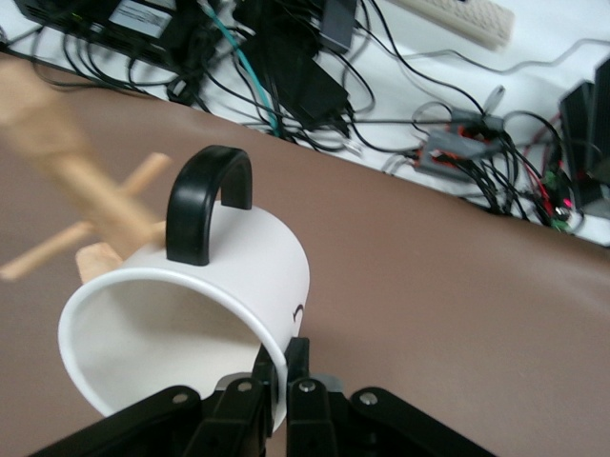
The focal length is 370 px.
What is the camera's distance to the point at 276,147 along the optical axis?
557mm

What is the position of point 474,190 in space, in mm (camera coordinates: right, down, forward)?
(270, -68, 598)

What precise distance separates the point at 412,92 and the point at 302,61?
208mm

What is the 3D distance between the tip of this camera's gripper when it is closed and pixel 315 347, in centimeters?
31.1

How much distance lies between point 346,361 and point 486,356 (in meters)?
0.197

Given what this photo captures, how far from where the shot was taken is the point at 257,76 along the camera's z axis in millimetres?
564

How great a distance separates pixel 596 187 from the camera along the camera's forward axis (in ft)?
1.902

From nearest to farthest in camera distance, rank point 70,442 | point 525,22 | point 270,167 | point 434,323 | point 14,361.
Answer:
point 70,442, point 14,361, point 434,323, point 270,167, point 525,22

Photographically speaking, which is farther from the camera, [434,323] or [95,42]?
[95,42]

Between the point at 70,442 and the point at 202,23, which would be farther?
the point at 202,23

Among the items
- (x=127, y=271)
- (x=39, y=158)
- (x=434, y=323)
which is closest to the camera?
(x=127, y=271)

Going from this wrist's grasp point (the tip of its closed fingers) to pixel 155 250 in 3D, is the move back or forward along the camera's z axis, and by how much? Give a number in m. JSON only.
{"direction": "back", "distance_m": 0.023}

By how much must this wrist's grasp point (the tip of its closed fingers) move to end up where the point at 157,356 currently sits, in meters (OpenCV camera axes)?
(-0.066, 0.001, 0.023)

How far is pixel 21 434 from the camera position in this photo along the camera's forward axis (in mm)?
380

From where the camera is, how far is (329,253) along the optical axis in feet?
1.679

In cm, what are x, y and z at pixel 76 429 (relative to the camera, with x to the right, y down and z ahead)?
(-24.6, 21.0, 38.9)

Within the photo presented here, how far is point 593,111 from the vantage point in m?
0.578

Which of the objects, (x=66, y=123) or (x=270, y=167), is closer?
(x=66, y=123)

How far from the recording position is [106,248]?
17.92 inches

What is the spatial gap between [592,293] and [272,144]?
21.32 inches

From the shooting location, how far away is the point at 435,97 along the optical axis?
661 mm

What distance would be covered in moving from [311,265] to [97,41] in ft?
1.524

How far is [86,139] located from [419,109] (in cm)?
52.9

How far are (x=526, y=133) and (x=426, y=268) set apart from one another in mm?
352

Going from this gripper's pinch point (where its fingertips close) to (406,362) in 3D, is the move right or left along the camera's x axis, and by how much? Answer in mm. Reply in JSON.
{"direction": "right", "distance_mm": 138}

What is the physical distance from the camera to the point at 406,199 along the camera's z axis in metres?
0.565

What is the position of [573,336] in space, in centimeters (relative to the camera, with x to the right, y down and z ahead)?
(38.5, 15.1, 53.1)
